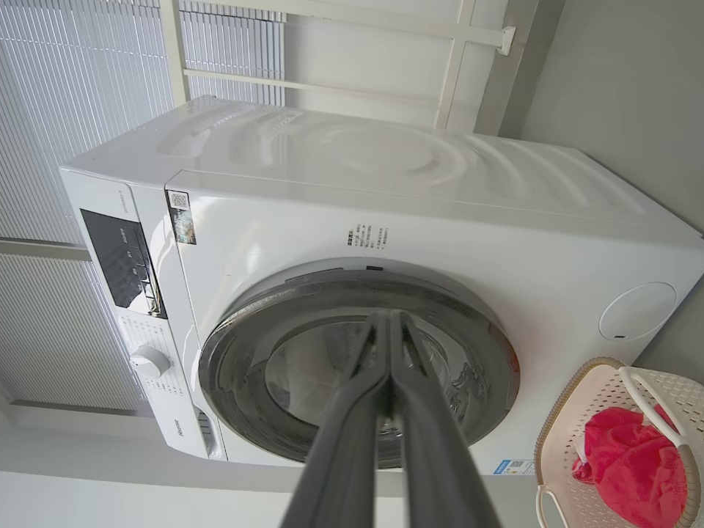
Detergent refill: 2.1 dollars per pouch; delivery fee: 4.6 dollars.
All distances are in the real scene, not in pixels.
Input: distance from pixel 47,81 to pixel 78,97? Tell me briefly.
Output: roughly 89 millimeters
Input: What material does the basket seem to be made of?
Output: It seems to be made of plastic.
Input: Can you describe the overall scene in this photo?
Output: The view is turned sideways and shows a white front-loading washing machine with a round, dark-rimmed door, standing near a window with blinds. A light-coloured basket holding bright pinkish-red fabric sits beside it. A grey gripper reaches into the view in front of the door.
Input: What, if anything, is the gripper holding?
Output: The gripper doesn't appear to be holding anything.
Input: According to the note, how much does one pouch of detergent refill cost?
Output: 2.1 dollars
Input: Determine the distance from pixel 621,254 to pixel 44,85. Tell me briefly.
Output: My estimate is 1488 millimeters.
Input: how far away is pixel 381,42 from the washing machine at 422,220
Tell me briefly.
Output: 857 millimeters or so.
